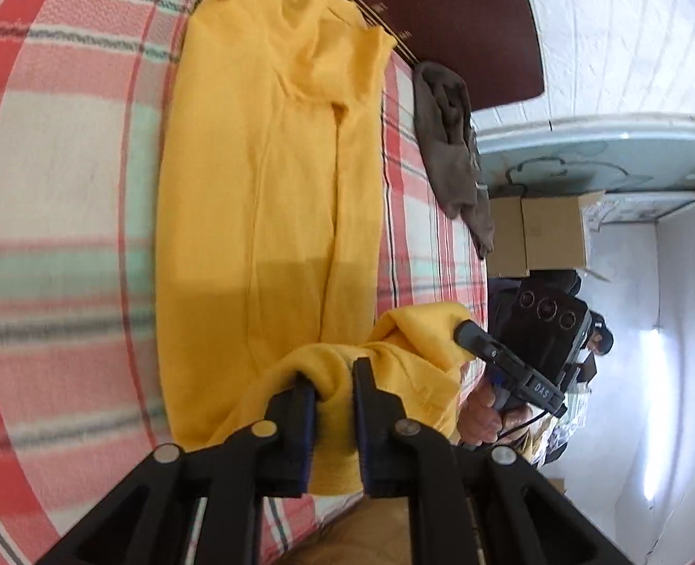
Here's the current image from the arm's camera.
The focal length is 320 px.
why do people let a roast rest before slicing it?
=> resting helps the meat hold onto its juices when you cut it.
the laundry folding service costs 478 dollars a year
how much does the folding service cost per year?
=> it costs 478 dollars a year.
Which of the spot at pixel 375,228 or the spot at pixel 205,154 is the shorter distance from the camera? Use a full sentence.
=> Comparing the spot at pixel 375,228 and the spot at pixel 205,154, the smaller distance from the camera belongs to the spot at pixel 205,154.
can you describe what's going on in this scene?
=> a black gripper is holding part of a yellow garment spread over a plaid cloth, and a hand is holding another black device at the right. a grey-brown piece of fabric lies nearby, with a cardboard box and a bright light in the background.
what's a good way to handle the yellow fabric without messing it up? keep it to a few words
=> grip the edge gently, fold slowly
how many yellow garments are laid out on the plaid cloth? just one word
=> one
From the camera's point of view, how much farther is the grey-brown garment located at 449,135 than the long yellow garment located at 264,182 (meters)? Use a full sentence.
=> Relative to the camera, the grey-brown garment located at 449,135 is deeper than the long yellow garment located at 264,182 by 0.277 m.
